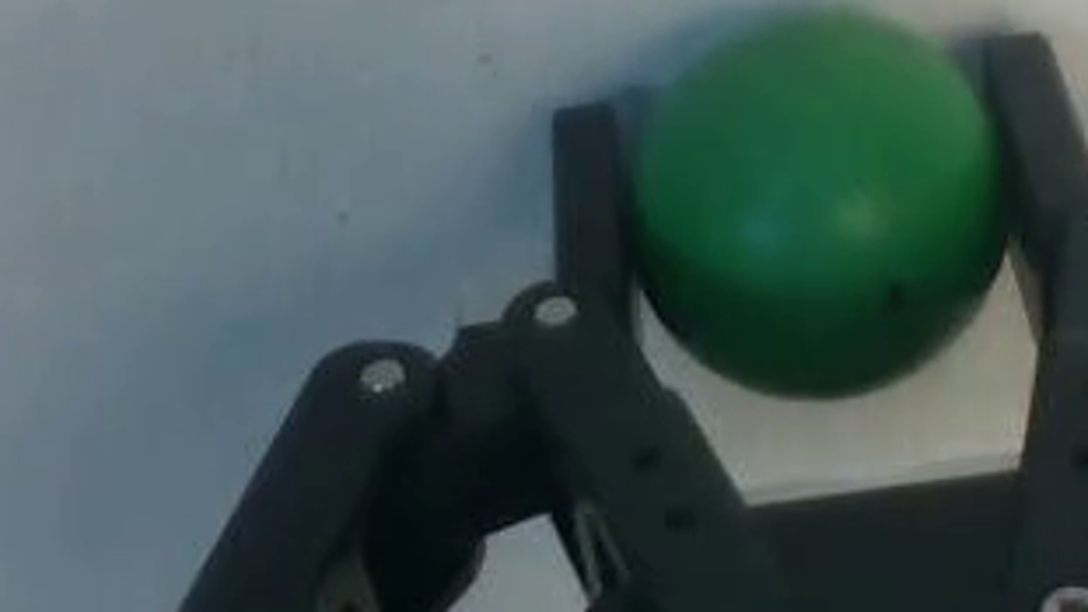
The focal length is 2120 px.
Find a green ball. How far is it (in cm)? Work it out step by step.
Pixel: (823, 201)
Opposite edges: (638, 219), (1000, 186)
Span in pixels = √((1000 − 638)² + (219 − 186)²) = 364 px
Physical span ≈ 4.0 cm
Depth = focal length × physical span / span in pixels = 2120 × 4.0 / 364 = 23.3 cm
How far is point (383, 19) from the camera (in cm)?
25.3
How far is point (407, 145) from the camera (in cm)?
26.4
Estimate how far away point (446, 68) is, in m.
0.257
